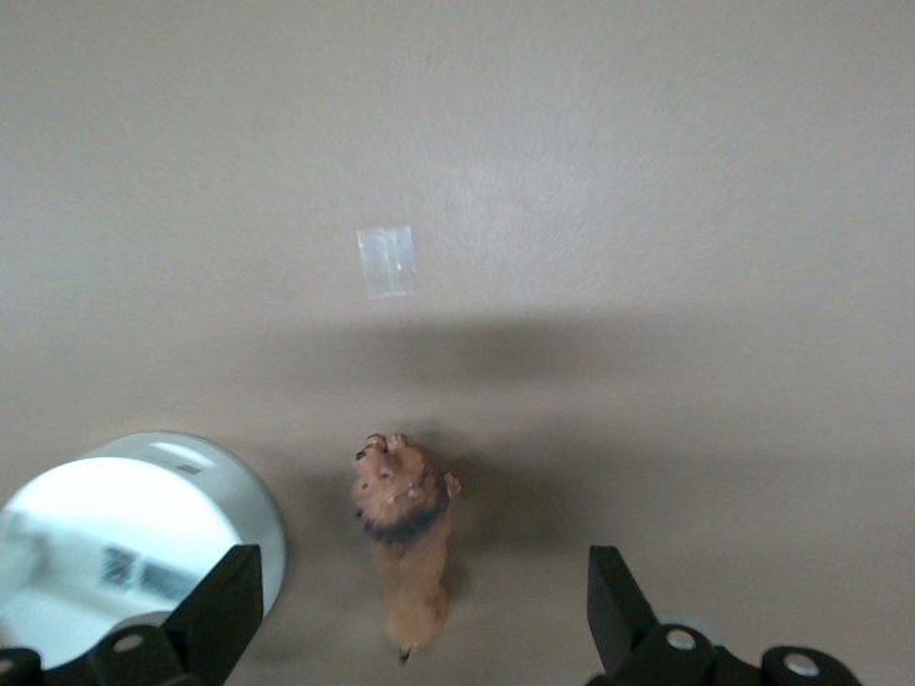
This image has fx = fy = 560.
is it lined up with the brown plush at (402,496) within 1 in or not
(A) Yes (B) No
A
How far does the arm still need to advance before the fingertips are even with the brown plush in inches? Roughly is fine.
1 in
